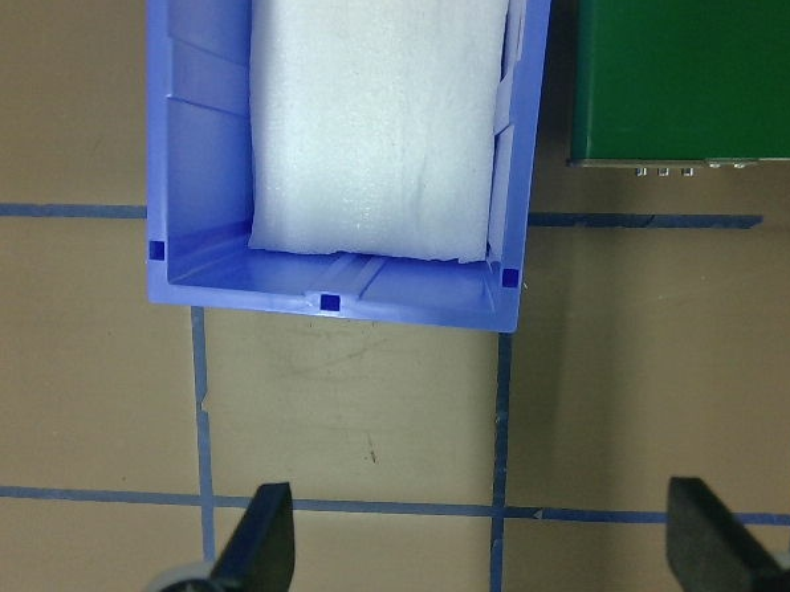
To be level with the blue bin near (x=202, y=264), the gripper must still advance 20.9 cm.
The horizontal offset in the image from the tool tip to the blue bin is 14.8 cm to the left.
